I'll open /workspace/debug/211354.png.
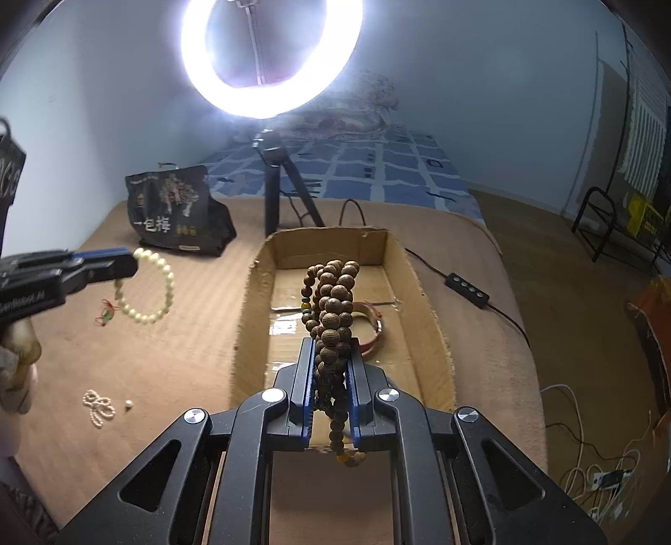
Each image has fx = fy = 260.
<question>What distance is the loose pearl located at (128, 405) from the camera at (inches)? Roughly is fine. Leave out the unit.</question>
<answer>8</answer>
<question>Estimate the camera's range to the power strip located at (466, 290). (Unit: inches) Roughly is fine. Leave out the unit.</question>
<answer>13</answer>
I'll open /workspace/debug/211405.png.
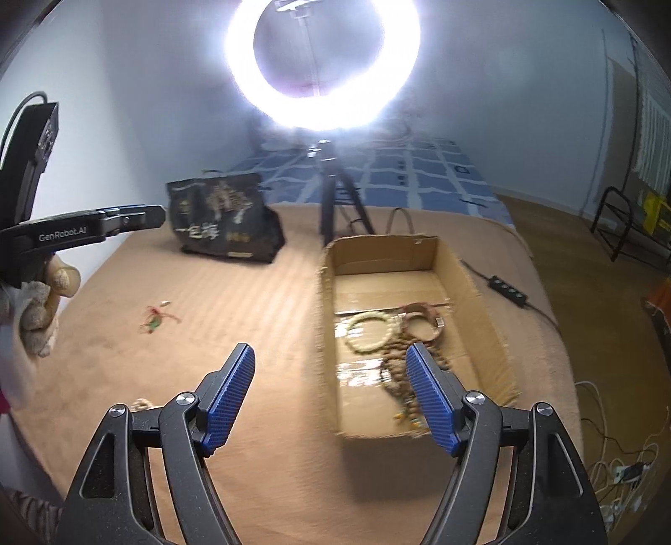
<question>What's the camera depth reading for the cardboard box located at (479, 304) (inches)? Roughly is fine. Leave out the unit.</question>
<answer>10</answer>
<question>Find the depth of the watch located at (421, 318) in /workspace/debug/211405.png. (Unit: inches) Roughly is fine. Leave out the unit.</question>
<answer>12</answer>
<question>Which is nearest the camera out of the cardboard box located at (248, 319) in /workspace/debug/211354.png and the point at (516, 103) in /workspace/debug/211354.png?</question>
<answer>cardboard box located at (248, 319) in /workspace/debug/211354.png</answer>
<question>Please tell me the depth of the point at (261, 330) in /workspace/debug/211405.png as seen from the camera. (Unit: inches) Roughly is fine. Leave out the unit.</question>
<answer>13</answer>
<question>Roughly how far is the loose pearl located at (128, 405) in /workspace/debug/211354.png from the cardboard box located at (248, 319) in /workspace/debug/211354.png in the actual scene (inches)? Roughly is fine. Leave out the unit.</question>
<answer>7</answer>
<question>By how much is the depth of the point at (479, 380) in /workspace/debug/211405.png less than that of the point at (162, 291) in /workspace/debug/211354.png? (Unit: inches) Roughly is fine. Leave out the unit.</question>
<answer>4</answer>
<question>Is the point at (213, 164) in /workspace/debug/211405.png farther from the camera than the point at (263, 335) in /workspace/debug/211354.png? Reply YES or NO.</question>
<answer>YES</answer>
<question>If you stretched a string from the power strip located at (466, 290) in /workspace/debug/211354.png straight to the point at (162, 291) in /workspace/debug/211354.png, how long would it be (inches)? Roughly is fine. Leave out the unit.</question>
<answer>18</answer>
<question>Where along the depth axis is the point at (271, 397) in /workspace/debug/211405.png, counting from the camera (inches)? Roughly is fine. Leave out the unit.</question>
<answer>10</answer>
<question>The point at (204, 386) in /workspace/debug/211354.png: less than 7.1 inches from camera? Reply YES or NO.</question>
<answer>NO</answer>
